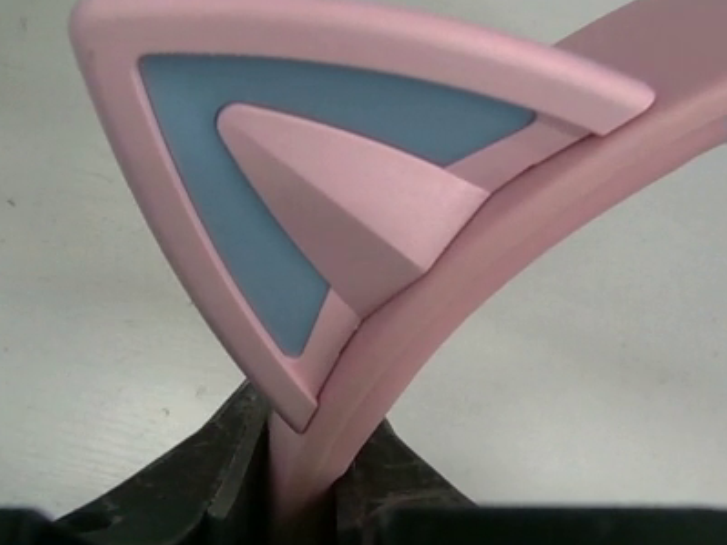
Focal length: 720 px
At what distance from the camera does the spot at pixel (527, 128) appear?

71 mm

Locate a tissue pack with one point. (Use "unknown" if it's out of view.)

unknown

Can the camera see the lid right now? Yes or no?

No

